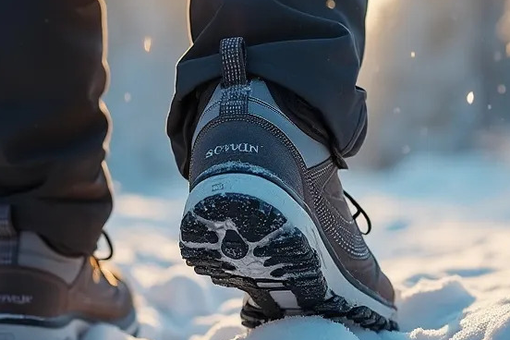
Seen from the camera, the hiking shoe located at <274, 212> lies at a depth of 74.2 centimetres.
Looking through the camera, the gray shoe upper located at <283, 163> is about 78.1 centimetres away.
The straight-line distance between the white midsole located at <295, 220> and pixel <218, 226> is 5.5 centimetres.
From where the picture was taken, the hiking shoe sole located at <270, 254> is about 76.2 centimetres away.
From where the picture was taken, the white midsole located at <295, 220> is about 75.9 centimetres away.
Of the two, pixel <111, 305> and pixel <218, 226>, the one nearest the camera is pixel <218, 226>.
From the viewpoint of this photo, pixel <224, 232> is 74.6 centimetres away.
